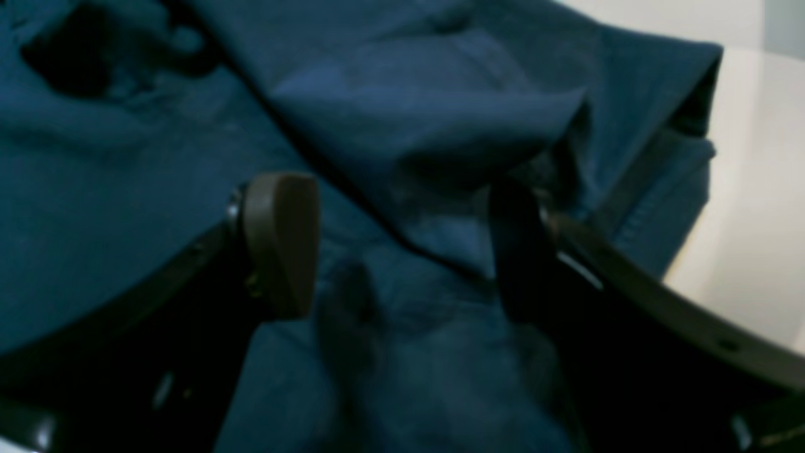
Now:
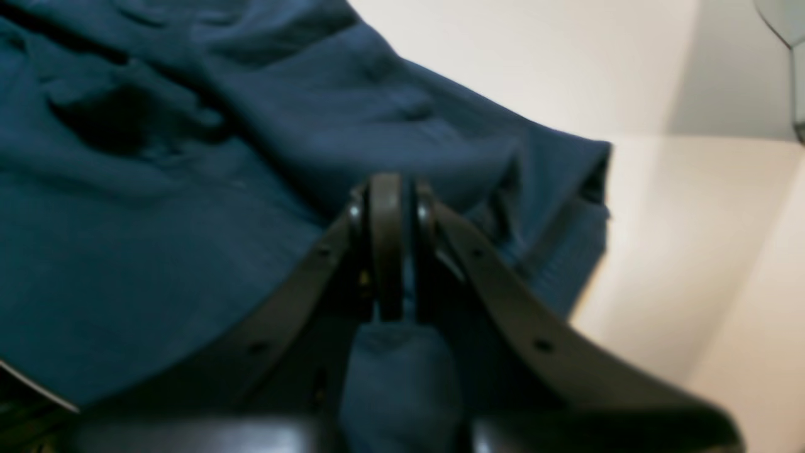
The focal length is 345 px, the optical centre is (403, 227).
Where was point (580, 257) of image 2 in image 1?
[674, 207]
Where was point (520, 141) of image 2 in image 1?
[590, 56]
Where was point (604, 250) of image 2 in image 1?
[705, 198]
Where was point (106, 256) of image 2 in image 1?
[77, 223]
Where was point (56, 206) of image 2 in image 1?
[15, 164]
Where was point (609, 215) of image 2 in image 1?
[712, 151]
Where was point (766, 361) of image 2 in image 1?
out of view
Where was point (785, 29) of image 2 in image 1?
out of view
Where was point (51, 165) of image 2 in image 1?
[5, 114]
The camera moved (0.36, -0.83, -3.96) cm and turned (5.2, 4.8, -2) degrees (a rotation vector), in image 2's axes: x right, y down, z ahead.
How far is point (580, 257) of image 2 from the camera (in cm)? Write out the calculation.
Match in image 1: (674, 207)
Lens distortion: small
With the camera's turn undone = (674, 207) rotated by (-5.2, -4.8, 2) degrees = (630, 247)
Parallax in x = 630 - 580 = 50 px
Pixels from centre = 630 - 403 = 227 px
Depth = (focal length · move right - pixels from centre · move ahead) / parallax = (345 · 0.36 - 227 · (-3.96)) / 50 = (124.2 - (-898.92)) / 50 = 1023.12 / 50 = 20.5 cm
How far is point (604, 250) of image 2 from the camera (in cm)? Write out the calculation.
Match in image 1: (705, 198)
Lens distortion: small
With the camera's turn undone = (705, 198) rotated by (-5.2, -4.8, 2) degrees = (657, 240)
Parallax in x = 657 - 604 = 53 px
Pixels from centre = 657 - 403 = 254 px
Depth = (focal length · move right - pixels from centre · move ahead) / parallax = (345 · 0.36 - 254 · (-3.96)) / 53 = (124.2 - (-1005.84)) / 53 = 1130.04 / 53 = 21.3 cm
